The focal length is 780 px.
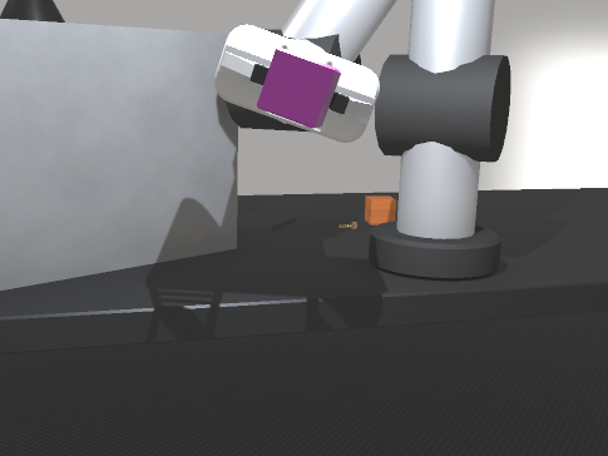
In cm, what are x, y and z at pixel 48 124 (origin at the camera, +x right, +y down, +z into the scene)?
(-21.6, -8.7, 65.3)

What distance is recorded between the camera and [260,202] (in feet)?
3.723

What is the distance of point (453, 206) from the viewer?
0.732 metres

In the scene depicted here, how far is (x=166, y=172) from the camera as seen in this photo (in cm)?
74.7

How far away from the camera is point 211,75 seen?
2.523ft

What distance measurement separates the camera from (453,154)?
0.722 metres

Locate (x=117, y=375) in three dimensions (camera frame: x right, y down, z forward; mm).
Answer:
(-676, 533, 2763)

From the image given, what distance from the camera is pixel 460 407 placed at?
2.591 metres

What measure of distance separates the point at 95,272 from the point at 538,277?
41.6 centimetres

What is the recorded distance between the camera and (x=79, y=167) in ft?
2.230

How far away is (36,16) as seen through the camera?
36.91 inches

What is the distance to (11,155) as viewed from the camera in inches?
24.95

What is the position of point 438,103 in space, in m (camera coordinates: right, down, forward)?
(0.119, -0.111, 0.703)
